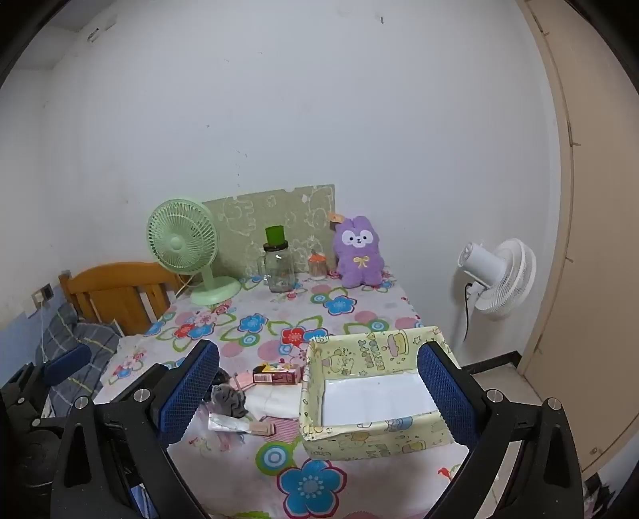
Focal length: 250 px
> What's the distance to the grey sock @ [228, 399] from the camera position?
30.7 cm
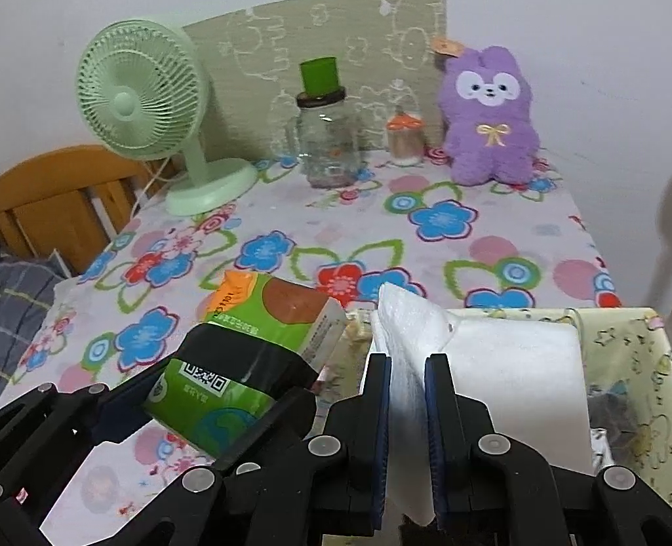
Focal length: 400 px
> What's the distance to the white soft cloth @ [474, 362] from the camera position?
12.4 cm
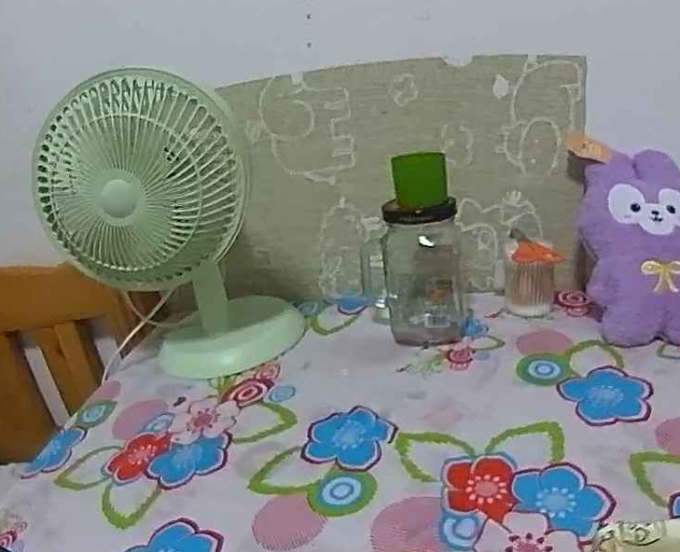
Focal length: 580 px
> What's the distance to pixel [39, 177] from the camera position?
49.8 cm
